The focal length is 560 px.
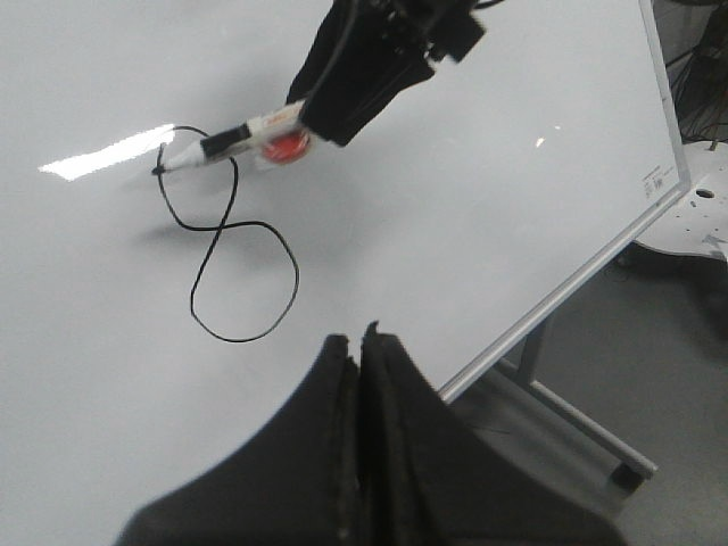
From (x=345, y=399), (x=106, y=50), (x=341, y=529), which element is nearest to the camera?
(x=341, y=529)

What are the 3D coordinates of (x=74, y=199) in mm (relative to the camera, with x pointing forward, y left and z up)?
(322, 166, 28)

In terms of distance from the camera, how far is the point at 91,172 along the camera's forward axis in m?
0.327

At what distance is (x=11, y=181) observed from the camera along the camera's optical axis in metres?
0.304

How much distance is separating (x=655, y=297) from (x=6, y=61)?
1716 mm

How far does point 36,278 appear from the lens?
311 millimetres

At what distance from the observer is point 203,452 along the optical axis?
36.9 cm

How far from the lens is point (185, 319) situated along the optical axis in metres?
0.360

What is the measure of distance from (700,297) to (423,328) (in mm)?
1499

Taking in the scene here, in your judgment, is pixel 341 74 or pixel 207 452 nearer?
pixel 341 74

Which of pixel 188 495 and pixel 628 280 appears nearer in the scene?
pixel 188 495

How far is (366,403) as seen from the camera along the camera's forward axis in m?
0.114

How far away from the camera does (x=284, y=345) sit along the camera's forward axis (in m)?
0.402

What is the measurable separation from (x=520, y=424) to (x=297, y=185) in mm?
1123

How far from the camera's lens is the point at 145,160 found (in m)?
0.344

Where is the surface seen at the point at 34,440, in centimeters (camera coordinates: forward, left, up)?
(31.1, 18.3, -10.7)

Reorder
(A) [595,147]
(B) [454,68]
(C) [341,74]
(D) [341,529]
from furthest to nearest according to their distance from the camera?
1. (A) [595,147]
2. (B) [454,68]
3. (C) [341,74]
4. (D) [341,529]

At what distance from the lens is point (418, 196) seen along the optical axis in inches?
18.50

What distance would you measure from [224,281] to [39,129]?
5.45 inches

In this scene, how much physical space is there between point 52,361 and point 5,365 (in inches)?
0.90

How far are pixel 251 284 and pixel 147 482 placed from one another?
138 mm

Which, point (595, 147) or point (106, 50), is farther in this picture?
point (595, 147)

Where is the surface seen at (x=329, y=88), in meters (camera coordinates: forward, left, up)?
(0.296, 0.019, 0.085)
